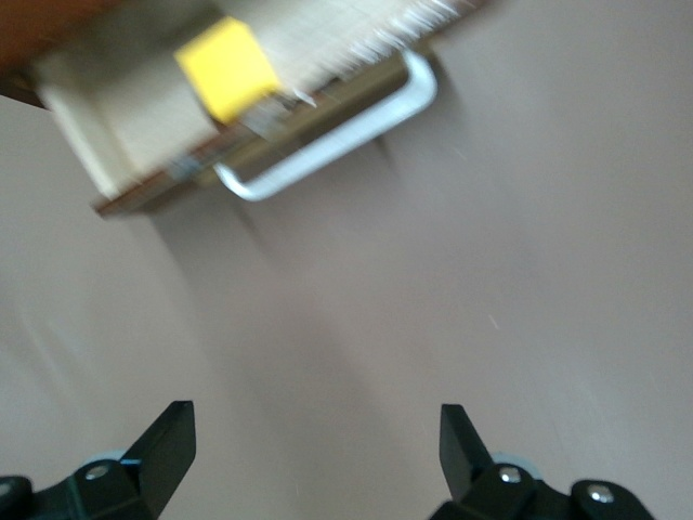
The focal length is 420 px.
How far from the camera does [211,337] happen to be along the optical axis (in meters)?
0.483

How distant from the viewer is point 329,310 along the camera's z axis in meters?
0.471

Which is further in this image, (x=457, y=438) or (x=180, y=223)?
(x=180, y=223)

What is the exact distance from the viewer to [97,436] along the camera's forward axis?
19.93 inches

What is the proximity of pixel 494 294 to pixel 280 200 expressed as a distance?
25.5 centimetres

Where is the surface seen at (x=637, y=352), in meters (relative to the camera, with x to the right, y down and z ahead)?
(0.317, 0.100, 0.457)

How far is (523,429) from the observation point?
47.5 cm

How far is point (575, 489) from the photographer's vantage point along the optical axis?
9.8 centimetres

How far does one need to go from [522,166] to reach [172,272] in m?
0.402

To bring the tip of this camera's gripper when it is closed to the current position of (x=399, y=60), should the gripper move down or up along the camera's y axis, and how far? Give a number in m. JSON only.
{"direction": "up", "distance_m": 0.202}

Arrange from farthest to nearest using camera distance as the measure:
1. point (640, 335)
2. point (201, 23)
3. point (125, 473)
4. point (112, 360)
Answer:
point (112, 360) → point (640, 335) → point (201, 23) → point (125, 473)

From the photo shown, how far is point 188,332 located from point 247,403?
108 mm

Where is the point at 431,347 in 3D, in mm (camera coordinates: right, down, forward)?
(92, 96, 469)

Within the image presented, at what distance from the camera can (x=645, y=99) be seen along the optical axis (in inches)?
16.83

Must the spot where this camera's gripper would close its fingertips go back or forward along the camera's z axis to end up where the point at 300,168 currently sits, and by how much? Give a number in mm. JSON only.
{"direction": "forward", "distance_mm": 152}

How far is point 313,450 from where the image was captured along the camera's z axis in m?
0.493

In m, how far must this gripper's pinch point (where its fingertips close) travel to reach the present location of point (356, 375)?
0.323

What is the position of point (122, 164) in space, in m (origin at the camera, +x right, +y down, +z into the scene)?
(-0.185, -0.080, 0.340)

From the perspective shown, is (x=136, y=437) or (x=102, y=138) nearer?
(x=102, y=138)

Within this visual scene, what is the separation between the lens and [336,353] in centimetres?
47.7

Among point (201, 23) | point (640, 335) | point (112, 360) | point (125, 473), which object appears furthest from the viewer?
point (112, 360)

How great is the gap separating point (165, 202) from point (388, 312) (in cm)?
25.5

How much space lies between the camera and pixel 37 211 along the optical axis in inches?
18.74

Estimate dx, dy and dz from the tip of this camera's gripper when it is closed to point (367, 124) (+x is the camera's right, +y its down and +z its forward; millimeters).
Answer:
(24, -162, 148)

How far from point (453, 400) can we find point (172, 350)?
0.329 m

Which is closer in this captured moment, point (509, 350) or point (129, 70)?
point (129, 70)

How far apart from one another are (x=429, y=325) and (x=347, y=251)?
123 mm
